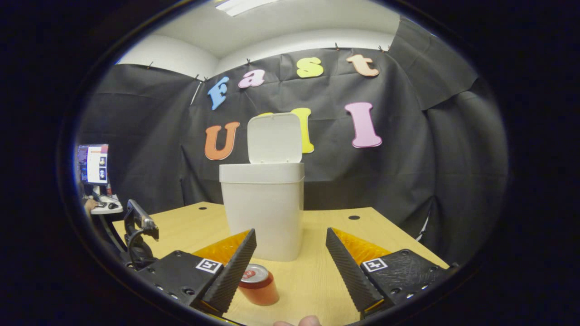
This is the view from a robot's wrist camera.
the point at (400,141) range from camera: 608 mm
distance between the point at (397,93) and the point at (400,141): 354 mm
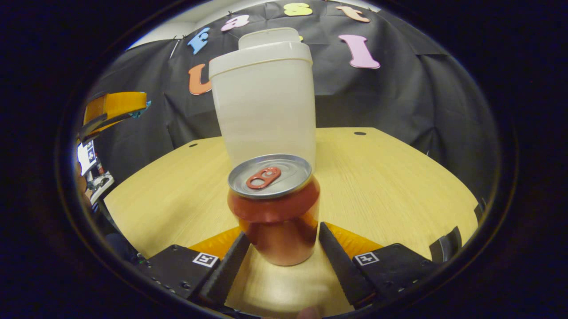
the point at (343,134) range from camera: 543 mm
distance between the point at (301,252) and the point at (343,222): 89 mm
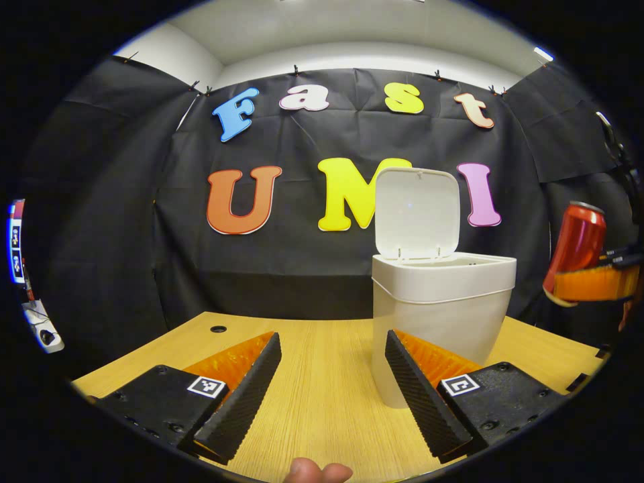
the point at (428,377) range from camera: 76 mm
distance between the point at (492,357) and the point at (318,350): 418 mm
